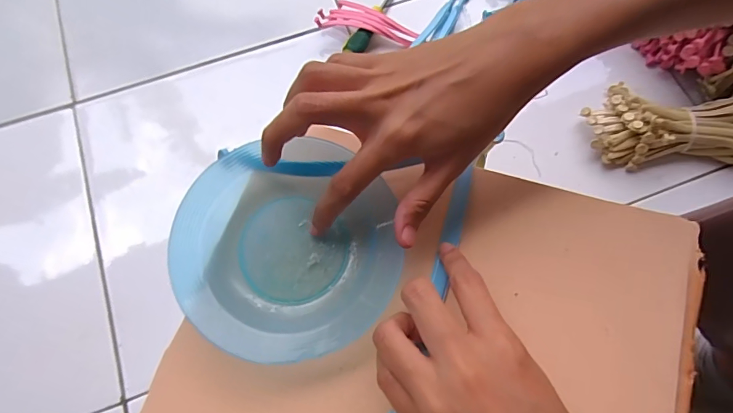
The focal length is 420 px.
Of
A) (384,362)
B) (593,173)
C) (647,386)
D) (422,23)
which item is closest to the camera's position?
(384,362)

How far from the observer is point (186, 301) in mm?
230

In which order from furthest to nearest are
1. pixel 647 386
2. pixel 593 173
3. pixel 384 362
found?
1. pixel 593 173
2. pixel 647 386
3. pixel 384 362

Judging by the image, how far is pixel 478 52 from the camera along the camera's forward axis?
21.5cm

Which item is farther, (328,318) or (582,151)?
(582,151)

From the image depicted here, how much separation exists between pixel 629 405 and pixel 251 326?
0.21 meters

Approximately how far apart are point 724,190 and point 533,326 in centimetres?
46.0

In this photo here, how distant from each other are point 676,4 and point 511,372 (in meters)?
0.21

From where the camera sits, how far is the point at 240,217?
0.855ft

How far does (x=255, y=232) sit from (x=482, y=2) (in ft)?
2.08

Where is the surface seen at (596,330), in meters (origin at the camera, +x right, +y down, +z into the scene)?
(0.135, 0.072, 0.246)

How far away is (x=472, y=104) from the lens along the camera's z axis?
213 millimetres

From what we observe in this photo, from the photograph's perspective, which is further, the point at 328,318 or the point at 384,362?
the point at 328,318

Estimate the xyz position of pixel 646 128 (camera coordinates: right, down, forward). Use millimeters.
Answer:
(342, -95, 513)

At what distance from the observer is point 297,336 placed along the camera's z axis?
232 millimetres

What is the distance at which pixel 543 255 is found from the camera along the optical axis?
0.26m

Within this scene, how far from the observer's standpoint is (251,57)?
1.938ft

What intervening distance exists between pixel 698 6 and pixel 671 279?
15.4 cm

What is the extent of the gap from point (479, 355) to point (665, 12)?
0.672 ft

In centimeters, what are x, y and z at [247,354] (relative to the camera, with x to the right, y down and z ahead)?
(-6.3, 7.8, 22.2)

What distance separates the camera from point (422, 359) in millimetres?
193

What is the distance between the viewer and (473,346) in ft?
0.61

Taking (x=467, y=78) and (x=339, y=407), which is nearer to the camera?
(x=467, y=78)
